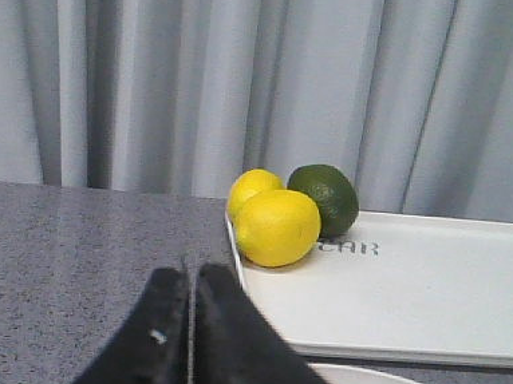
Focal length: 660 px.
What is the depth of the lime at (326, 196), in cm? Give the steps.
Actual size ≈ 7.1 cm
Edge pixels: (306, 166), (348, 227)
Apparent size = √((348 − 306)² + (227 − 166)²) = 74 px
Distance from the camera = focal length × actual size / apparent size = 660 × 7.1 / 74 = 63.3 cm
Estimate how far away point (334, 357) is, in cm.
43.5
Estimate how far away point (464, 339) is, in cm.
47.1
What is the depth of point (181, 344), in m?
0.099
